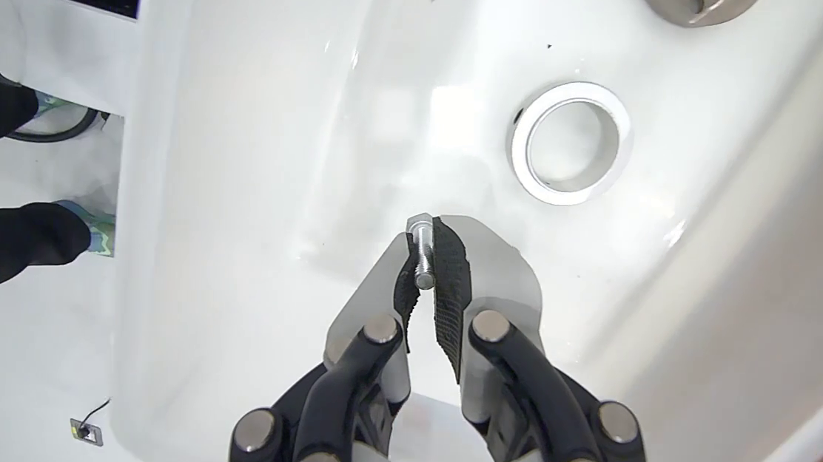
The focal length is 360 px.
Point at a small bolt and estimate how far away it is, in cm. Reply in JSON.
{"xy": [419, 225], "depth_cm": 12.9}
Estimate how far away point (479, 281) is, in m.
0.099
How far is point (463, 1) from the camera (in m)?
0.131
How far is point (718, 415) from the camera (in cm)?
13.1
